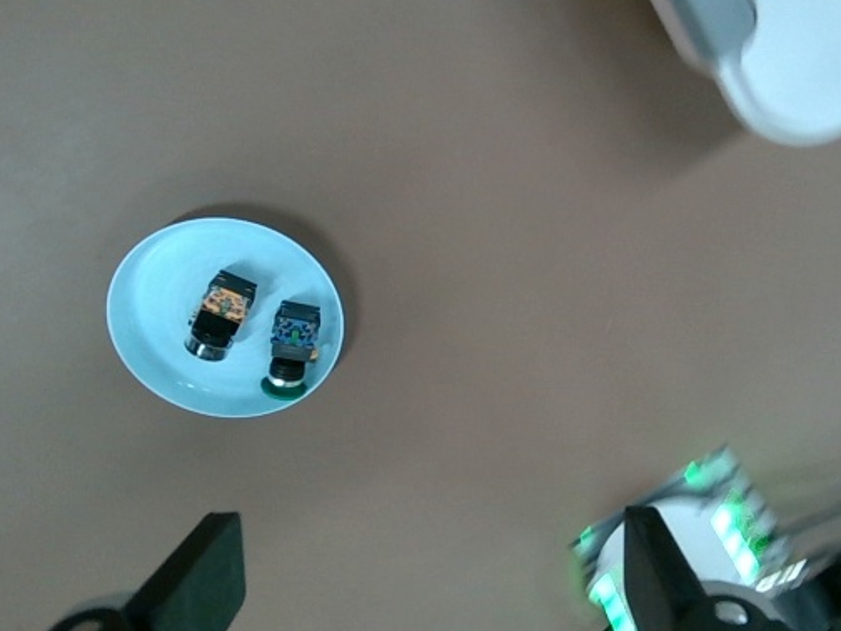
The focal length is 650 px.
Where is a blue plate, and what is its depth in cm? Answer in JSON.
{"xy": [161, 282], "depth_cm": 52.1}
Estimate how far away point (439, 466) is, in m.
0.64
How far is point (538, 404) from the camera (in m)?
0.62
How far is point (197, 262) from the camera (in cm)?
51.8
